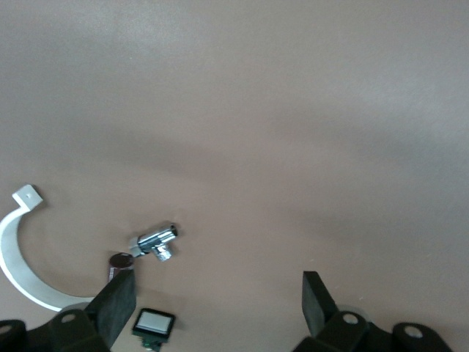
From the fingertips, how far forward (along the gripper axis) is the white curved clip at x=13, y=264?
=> About 20.4 centimetres along the axis.
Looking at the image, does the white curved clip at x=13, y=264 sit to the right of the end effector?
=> No.
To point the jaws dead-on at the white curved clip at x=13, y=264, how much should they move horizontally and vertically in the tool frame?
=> Shift 28.7 centimetres to the left and 6.9 centimetres down.
